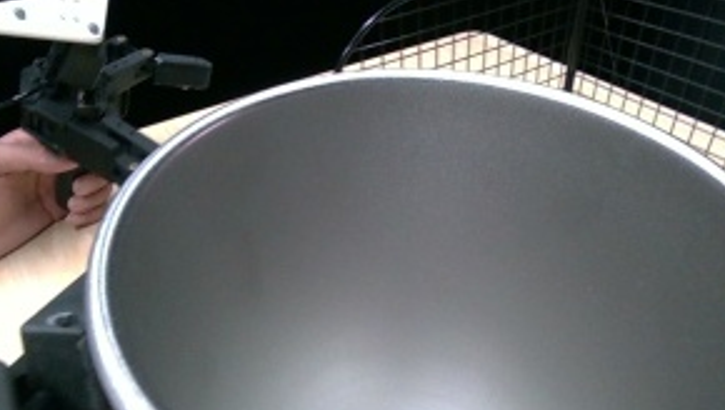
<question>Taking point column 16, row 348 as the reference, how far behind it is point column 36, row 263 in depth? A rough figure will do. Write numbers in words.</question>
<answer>six centimetres</answer>
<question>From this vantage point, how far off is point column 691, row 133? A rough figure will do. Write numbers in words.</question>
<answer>forty-six centimetres</answer>
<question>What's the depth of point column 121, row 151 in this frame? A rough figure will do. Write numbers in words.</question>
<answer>thirty-four centimetres</answer>
